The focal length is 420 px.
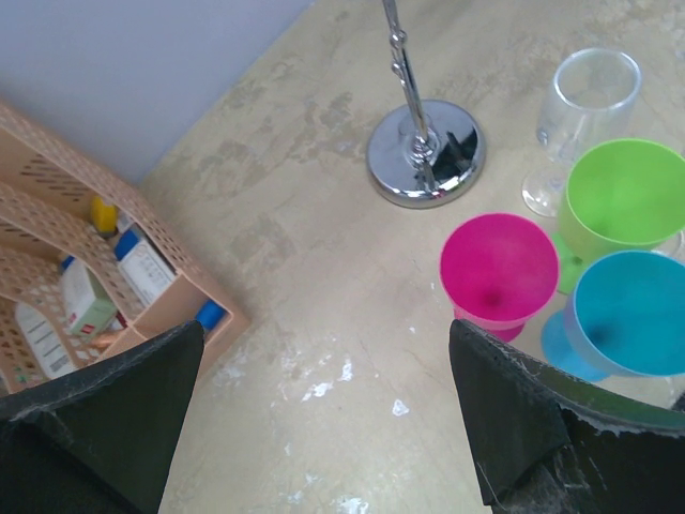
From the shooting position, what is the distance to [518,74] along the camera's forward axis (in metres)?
0.530

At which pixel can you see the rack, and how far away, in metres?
[425, 161], 0.505 metres

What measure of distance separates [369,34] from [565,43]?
0.269 meters

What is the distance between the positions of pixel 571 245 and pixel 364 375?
251mm

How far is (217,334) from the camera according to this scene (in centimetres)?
48.6

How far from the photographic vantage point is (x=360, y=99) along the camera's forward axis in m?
0.586

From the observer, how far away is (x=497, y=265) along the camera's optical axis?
37.2 cm

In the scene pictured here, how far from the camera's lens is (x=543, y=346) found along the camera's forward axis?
426 mm

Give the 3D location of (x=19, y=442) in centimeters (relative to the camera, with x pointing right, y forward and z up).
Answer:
(-5.2, 6.5, -2.9)

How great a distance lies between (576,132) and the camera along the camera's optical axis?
1.064 feet

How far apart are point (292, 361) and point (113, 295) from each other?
8.89 inches

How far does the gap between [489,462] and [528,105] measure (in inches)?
20.02

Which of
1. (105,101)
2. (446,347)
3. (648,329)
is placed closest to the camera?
(648,329)

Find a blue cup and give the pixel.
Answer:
(626,315)

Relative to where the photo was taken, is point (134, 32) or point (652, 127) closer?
point (652, 127)

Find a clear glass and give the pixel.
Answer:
[588,102]

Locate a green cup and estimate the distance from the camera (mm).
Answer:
(621,197), 348 mm

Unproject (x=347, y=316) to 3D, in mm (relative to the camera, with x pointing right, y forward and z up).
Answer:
(-1, 492, -66)

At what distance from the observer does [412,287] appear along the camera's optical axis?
0.481 metres

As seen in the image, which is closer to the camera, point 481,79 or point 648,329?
point 648,329

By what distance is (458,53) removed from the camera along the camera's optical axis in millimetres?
566

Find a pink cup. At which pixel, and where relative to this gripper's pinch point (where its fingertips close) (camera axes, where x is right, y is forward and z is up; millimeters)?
[498,262], offset (142, 221, 23)

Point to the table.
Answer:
(301, 214)
